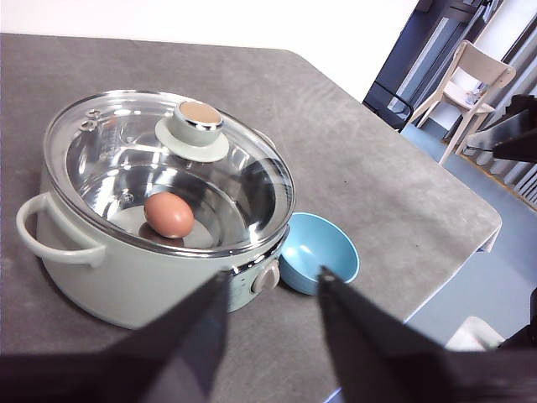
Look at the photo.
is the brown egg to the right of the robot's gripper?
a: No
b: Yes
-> a
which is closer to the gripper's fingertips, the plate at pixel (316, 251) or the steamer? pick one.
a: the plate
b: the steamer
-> b
